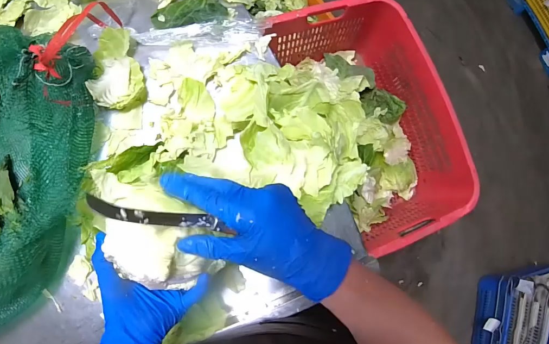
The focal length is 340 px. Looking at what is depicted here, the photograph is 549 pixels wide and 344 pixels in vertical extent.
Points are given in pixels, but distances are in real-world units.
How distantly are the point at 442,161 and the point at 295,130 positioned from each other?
0.634m

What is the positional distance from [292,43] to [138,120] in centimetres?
57.3

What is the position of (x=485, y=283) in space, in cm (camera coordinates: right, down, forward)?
(119.5, 56.0, 150.4)

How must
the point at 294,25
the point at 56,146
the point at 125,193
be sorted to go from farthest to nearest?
the point at 294,25 > the point at 56,146 > the point at 125,193

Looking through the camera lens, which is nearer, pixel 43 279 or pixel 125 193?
pixel 125 193

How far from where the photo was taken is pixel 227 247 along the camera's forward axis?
0.927ft

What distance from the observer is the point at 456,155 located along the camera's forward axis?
0.839 metres

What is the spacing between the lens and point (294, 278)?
0.284 meters

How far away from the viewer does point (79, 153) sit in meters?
0.436

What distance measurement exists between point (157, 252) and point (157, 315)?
84mm

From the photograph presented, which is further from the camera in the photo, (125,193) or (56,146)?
(56,146)

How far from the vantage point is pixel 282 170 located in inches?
18.63

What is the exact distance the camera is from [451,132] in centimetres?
83.0

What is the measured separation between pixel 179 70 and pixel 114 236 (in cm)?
30.4

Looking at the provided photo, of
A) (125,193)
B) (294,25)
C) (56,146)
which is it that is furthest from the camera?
(294,25)

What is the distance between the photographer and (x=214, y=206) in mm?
278

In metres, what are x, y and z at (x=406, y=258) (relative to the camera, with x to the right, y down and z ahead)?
(0.655, 0.399, 1.504)

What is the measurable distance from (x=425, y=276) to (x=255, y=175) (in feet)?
4.497

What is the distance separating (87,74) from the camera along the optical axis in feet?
1.544

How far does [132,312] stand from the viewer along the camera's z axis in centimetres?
29.9

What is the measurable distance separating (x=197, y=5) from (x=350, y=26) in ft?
1.839

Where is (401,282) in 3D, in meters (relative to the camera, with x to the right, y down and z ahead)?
(0.616, 0.498, 1.435)
